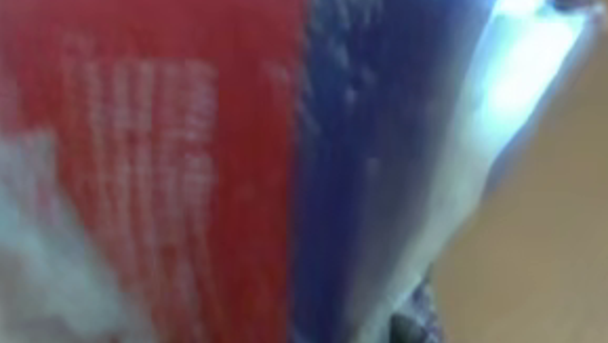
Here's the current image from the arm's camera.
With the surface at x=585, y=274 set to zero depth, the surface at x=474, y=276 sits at -6.6 cm.
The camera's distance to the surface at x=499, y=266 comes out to 32.0 cm.
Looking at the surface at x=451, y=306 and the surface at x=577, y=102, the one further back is the surface at x=577, y=102.
